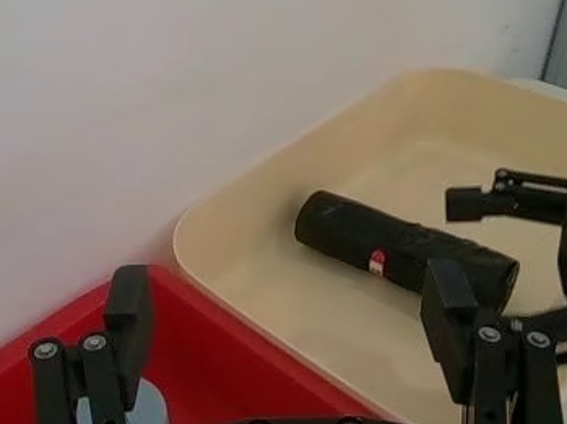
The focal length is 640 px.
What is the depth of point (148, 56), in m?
0.367
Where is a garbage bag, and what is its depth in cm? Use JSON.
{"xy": [403, 255], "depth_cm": 49.2}
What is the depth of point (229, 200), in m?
0.473
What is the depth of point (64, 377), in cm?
14.6
